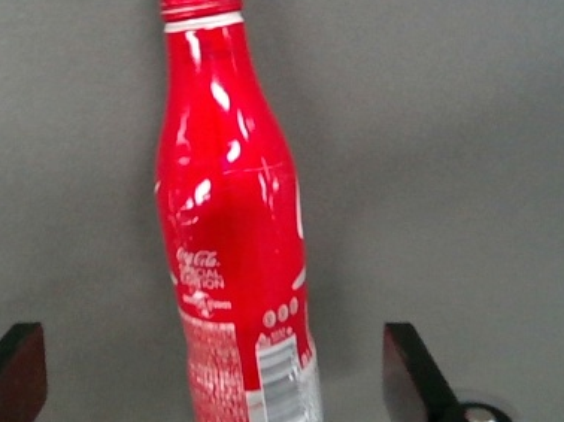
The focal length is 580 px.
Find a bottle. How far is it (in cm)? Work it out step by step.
Pixel: (226, 188)
Endpoints: (162, 226), (298, 202)
Apparent size = sqrt((298 - 162)**2 + (226 - 202)**2) = 138 px
True size ~ 4.9 cm
Distance = focal length * true size / apparent size = 580 * 4.9 / 138 = 20.6 cm
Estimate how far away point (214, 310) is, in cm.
20.2
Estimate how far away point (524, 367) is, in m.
0.27
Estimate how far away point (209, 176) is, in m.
0.19
